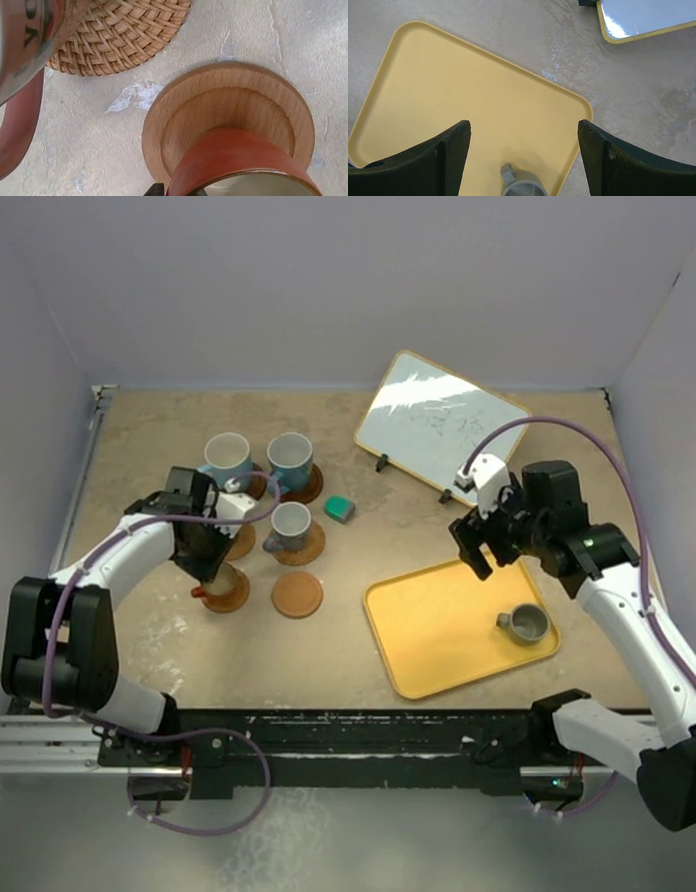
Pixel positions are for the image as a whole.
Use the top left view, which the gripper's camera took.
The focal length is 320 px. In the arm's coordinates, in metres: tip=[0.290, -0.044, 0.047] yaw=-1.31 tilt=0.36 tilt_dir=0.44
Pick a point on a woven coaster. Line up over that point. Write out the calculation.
Woven coaster: pixel (132, 1)
Where the gripper would land: (177, 190)
Error right in the image: about -0.021 m
Error up in the image: about 0.078 m
Image right, in the arm's axes = (cos(yaw), sin(yaw)) = (cos(-1.31), sin(-1.31)) = (0.258, -0.966)
Image up, in the arm's axes = (-sin(yaw), cos(yaw)) = (0.966, 0.258)
Move = error right * image right + error up * image up = -0.021 * (0.258, -0.966) + 0.078 * (0.966, 0.258) = (0.070, 0.040) m
Target = tip + move = (0.290, -0.044) + (0.070, 0.040) = (0.360, -0.004) m
Length of the move = sqrt(0.070^2 + 0.040^2) = 0.081 m
Already lined up (within 0.02 m)? 0.081 >= 0.02, so no
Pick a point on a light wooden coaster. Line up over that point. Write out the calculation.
Light wooden coaster: pixel (227, 104)
Where the gripper would land: (177, 190)
Error right in the image: about 0.022 m
Error up in the image: about 0.031 m
Image right, in the arm's axes = (cos(yaw), sin(yaw)) = (cos(-1.31), sin(-1.31)) = (0.258, -0.966)
Image up, in the arm's axes = (-sin(yaw), cos(yaw)) = (0.966, 0.258)
Move = error right * image right + error up * image up = 0.022 * (0.258, -0.966) + 0.031 * (0.966, 0.258) = (0.036, -0.013) m
Target = tip + move = (0.290, -0.044) + (0.036, -0.013) = (0.326, -0.057) m
Length of the move = sqrt(0.036^2 + (-0.013)^2) = 0.038 m
Already lined up (within 0.02 m)? 0.038 >= 0.02, so no
